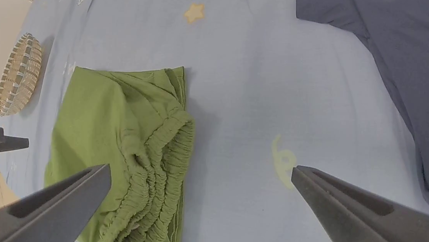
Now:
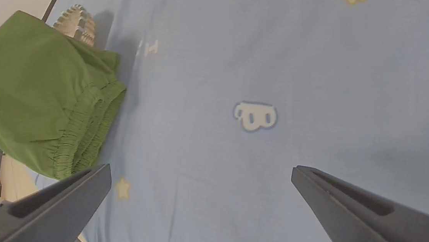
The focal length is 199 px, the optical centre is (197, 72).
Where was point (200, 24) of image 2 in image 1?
[98, 49]
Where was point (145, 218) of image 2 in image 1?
hidden
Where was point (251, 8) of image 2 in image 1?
[127, 34]
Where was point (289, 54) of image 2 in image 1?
[140, 70]
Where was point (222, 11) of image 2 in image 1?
[111, 37]
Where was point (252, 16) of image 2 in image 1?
[126, 41]
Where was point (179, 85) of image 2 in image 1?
hidden
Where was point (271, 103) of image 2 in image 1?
hidden
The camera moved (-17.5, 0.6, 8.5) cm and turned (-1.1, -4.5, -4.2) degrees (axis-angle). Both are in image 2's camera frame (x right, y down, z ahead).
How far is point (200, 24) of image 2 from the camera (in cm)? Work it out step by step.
Match in image 1: (98, 49)
Lens distortion: too large to triangulate
Depth by eye ≈ 31.6 cm
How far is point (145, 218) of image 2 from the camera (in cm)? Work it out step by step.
Match in image 1: hidden, so can't triangulate
Depth by eye ≈ 23.7 cm
